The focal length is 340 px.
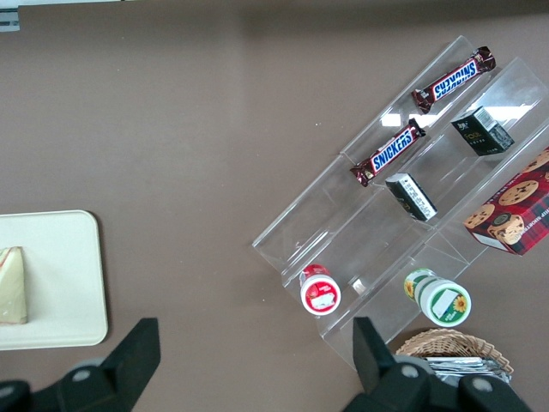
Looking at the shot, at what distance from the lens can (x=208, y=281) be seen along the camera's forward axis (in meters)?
0.63

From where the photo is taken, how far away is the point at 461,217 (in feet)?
1.57

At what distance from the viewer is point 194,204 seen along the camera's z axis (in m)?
0.62

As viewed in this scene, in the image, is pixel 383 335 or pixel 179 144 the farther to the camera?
pixel 179 144

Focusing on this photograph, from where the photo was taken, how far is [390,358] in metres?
0.11

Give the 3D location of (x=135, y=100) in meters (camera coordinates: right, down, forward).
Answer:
(-0.256, -0.182, 0.605)

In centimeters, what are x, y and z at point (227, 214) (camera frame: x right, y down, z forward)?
(-9.5, 1.9, 62.0)

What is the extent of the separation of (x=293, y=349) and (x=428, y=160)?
16.75 inches

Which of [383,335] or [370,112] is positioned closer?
[383,335]

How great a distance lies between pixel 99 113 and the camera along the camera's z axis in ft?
1.99

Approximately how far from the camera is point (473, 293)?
627 mm

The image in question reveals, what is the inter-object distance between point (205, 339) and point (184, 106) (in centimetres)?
42.8

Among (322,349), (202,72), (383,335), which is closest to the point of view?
(383,335)

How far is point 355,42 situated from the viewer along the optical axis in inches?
23.71

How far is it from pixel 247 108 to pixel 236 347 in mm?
440

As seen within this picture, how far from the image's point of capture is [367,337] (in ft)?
0.40

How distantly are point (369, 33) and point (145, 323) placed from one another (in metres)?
0.62
